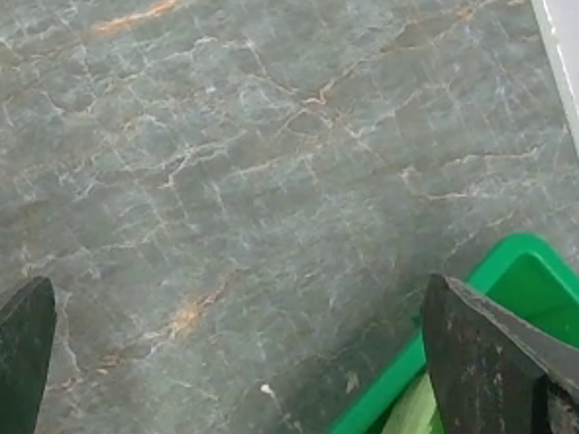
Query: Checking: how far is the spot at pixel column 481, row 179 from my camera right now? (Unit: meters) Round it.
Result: 0.47m
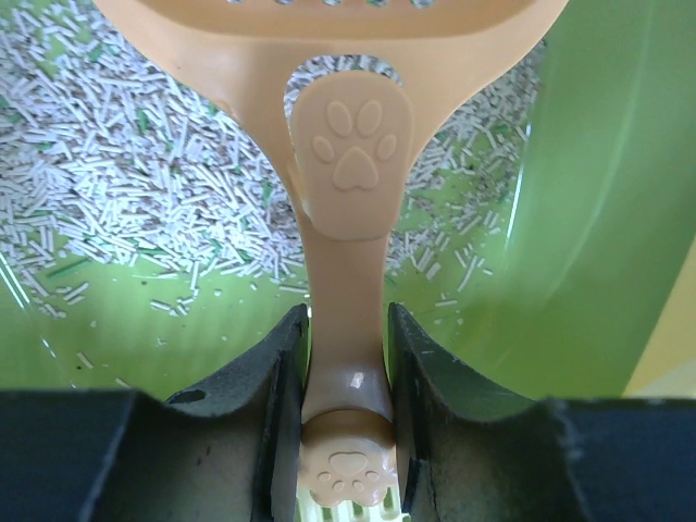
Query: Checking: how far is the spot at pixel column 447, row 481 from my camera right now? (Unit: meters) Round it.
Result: 0.07m
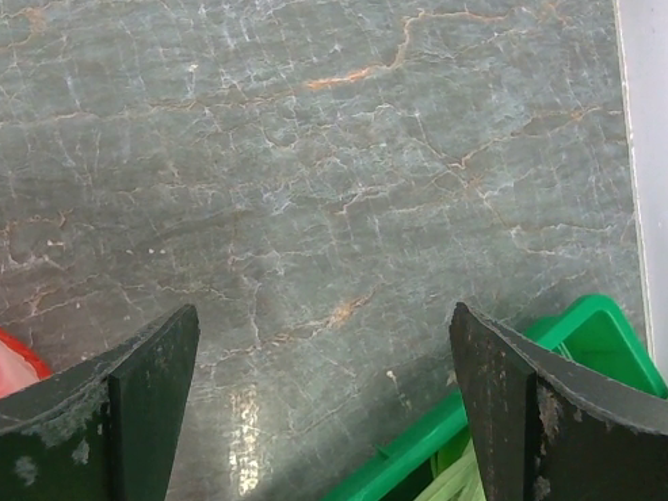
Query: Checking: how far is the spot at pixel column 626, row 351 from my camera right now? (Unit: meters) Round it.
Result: 0.36m
